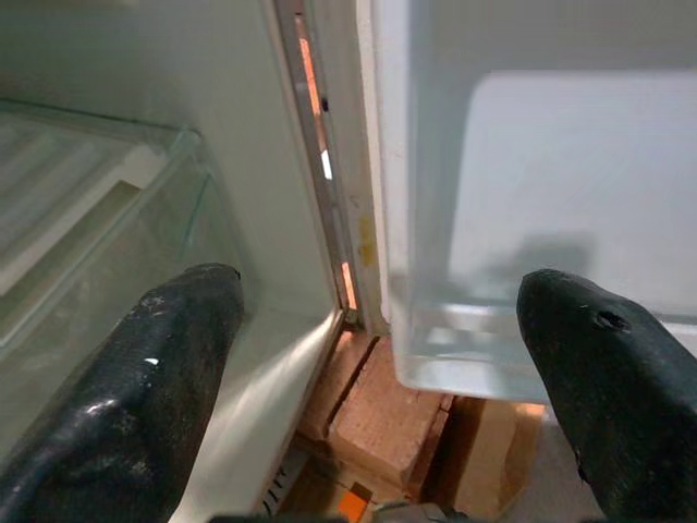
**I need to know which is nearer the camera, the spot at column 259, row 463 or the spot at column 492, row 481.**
spot at column 259, row 463

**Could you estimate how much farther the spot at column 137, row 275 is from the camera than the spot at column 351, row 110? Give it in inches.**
2.0

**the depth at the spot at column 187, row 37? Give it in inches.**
10.3

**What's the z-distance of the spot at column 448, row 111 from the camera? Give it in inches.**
10.7

